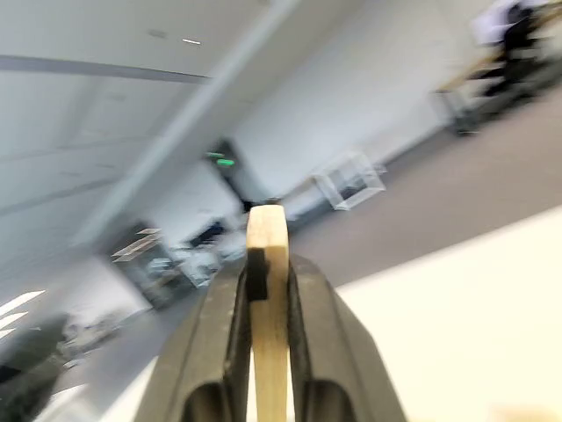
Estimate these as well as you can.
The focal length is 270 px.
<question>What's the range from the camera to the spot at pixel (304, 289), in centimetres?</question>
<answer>7.3 centimetres.</answer>
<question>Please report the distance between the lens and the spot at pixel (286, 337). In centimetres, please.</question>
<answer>8.5 centimetres.</answer>
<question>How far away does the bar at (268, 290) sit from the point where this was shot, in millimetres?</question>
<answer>82 millimetres.</answer>
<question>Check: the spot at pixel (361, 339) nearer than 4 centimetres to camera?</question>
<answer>No.</answer>
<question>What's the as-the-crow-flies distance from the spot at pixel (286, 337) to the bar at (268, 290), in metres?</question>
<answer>0.017 metres.</answer>
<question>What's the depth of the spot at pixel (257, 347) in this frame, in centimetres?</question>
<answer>8.7 centimetres.</answer>
